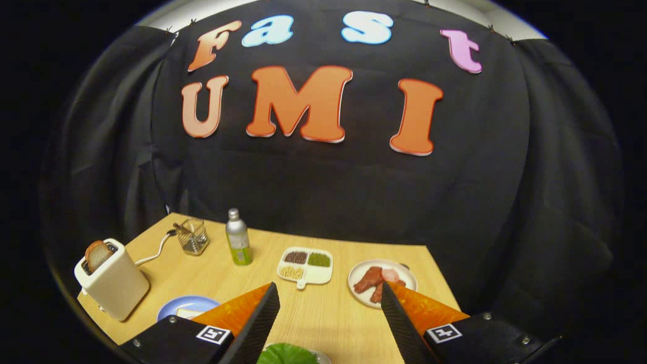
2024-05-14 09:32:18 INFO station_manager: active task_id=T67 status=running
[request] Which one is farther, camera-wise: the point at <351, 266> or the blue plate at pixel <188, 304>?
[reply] The point at <351, 266>.
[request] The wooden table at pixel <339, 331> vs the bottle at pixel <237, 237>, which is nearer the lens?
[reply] The wooden table.
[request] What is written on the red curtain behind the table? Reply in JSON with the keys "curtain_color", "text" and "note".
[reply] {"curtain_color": "black", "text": "Fast UMI", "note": "The curtain is black, not red."}
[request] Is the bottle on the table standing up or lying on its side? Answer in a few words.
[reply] Standing upright.
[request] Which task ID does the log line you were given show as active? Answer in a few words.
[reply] Task ID T67.
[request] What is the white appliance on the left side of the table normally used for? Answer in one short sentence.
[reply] It is a toaster, used for browning slices of bread.
